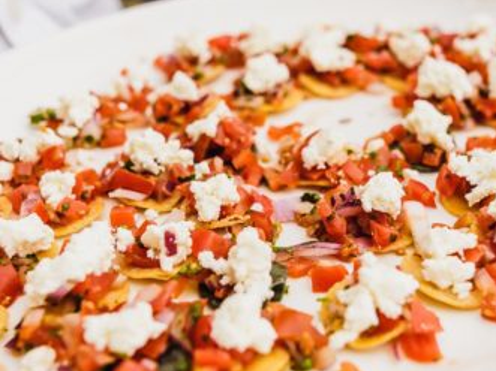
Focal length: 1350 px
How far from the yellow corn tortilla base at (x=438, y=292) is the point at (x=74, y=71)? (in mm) about 311 millimetres
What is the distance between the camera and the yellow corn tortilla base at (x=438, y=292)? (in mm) about 658 millimetres
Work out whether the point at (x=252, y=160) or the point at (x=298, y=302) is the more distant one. the point at (x=252, y=160)
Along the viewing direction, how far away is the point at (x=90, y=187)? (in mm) about 748 millimetres
